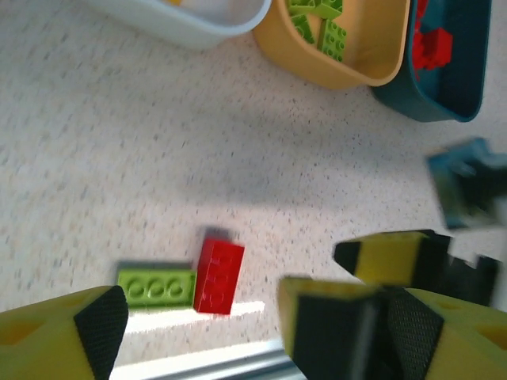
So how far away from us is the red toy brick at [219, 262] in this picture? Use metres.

0.268 m

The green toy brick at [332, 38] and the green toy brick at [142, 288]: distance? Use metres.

0.323 m

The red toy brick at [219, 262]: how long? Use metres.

0.062 m

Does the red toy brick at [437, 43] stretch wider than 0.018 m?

Yep

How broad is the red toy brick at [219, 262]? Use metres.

0.035 m

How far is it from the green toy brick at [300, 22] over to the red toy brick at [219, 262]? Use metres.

0.251 m

